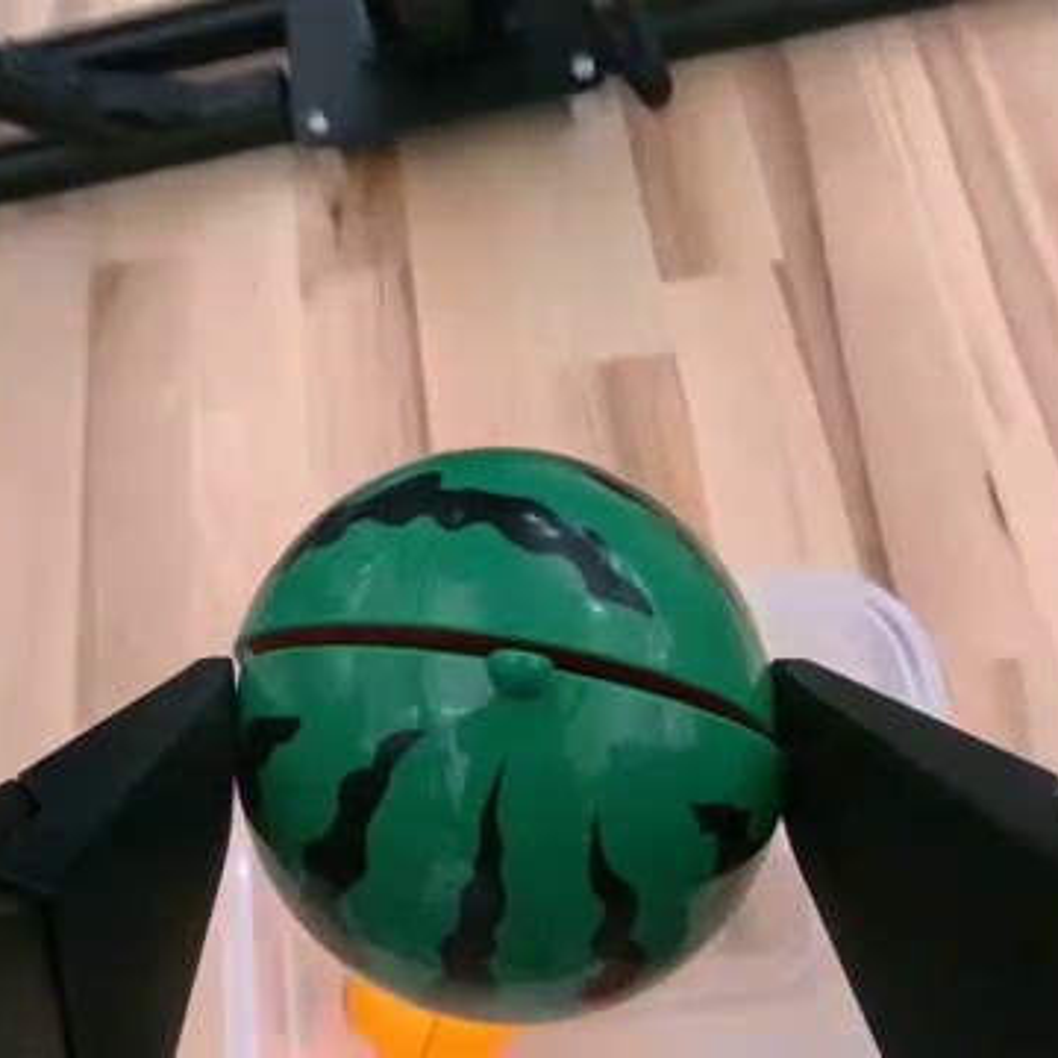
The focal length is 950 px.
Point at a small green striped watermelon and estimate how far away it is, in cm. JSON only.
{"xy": [509, 759], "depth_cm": 8.2}
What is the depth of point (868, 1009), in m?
0.088
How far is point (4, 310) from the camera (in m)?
0.410
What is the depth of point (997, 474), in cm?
31.3
